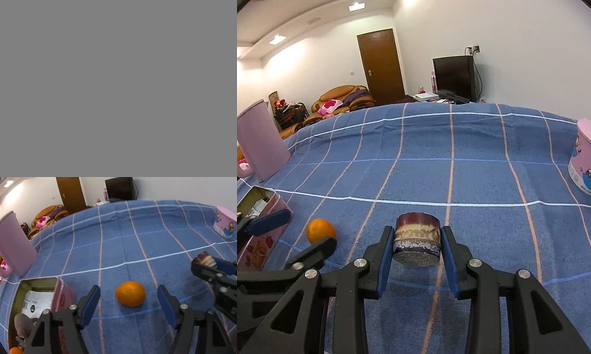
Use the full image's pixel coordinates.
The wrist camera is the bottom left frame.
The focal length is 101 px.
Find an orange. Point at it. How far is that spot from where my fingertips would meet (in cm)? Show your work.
Where the fingertips would meet: pixel (128, 286), depth ≈ 13.1 cm
Orange: pixel (130, 294), depth ≈ 11.8 cm
Ahead = object depth - fingertip depth = 11.8 - 13.1 = -1.3 cm
Right of the fingertips ≈ 0.3 cm
Down from the fingertips ≈ 0.6 cm
Straight-line distance = √(ahead² + right² + down²) = √((-1.3)² + 0.3² + 0.6²) = 1.5 cm
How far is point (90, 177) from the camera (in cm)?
214.9
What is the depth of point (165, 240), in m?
0.22
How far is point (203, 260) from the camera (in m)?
0.11
